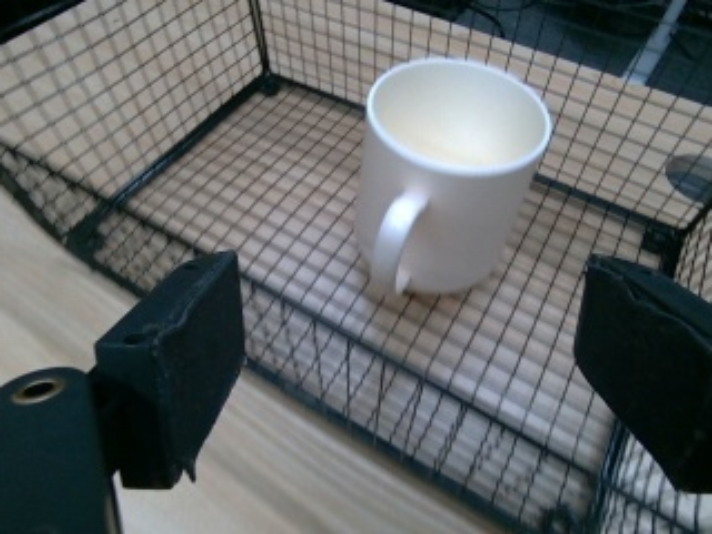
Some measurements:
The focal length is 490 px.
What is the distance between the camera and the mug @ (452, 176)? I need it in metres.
That's 0.188 metres.
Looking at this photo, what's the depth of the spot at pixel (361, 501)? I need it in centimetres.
21.9 centimetres.
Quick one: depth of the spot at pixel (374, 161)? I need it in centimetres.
It's about 20.8 centimetres away.
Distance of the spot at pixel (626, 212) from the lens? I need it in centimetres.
It's about 30.1 centimetres away.
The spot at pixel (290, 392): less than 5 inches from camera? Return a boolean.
False
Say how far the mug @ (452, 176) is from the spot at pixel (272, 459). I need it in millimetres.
roughly 154 millimetres
